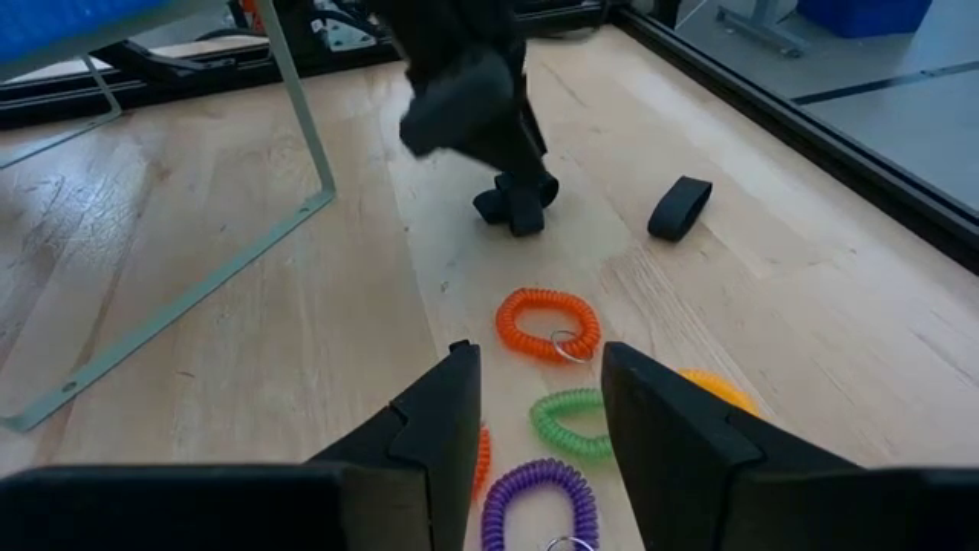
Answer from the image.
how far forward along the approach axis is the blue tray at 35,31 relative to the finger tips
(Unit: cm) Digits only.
10.8
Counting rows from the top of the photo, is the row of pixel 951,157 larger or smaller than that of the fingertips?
smaller
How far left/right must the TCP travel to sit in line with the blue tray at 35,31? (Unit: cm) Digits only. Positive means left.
+18.1
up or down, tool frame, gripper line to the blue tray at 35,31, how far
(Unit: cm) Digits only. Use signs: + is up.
+7.8
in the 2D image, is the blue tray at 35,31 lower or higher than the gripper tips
higher
